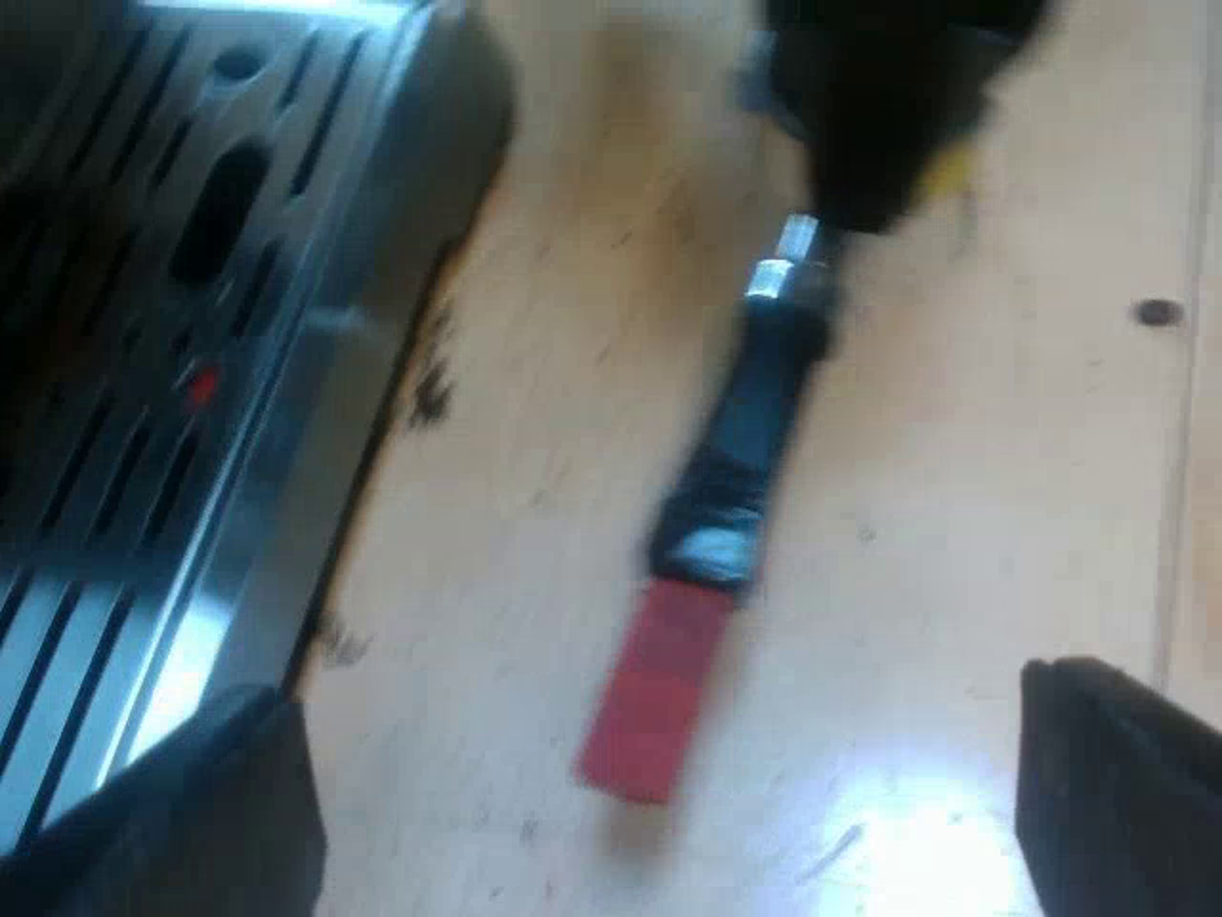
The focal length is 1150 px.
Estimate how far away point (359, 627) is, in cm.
35.0
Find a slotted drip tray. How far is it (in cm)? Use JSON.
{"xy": [176, 205], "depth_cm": 35.6}
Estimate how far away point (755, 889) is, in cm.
30.2
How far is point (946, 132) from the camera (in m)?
0.23
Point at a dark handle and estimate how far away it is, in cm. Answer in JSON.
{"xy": [711, 526], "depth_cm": 30.6}
